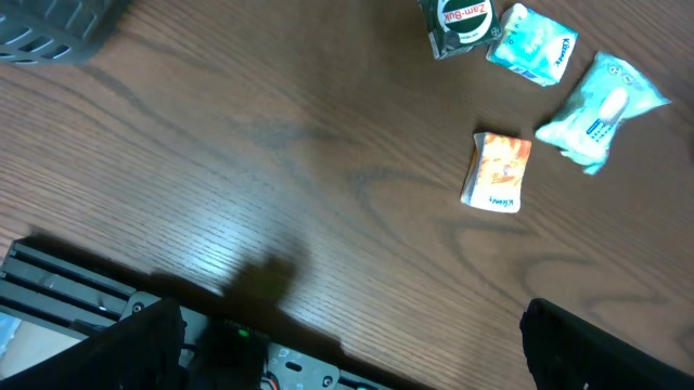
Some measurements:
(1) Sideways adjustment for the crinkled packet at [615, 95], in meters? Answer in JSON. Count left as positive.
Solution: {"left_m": -0.281}
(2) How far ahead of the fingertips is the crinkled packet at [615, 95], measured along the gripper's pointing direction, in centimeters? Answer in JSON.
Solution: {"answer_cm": 30.7}
